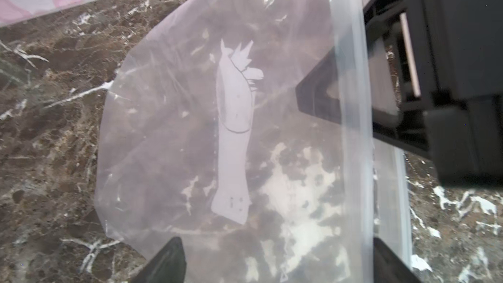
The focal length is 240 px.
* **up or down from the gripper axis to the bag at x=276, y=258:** down
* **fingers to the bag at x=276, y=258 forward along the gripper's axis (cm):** 11.5
